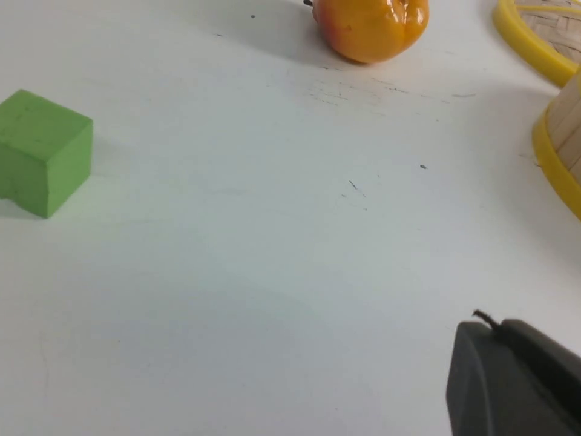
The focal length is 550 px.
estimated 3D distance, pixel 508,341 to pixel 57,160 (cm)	18.7
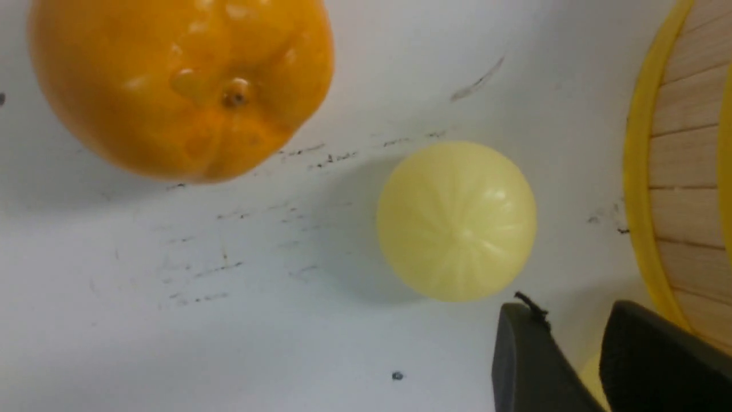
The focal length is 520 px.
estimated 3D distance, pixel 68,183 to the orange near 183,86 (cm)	10.3
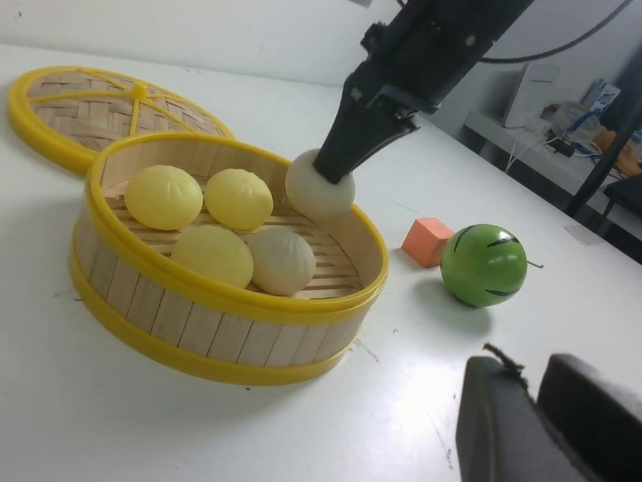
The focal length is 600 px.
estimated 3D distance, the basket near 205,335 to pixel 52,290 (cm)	10.6
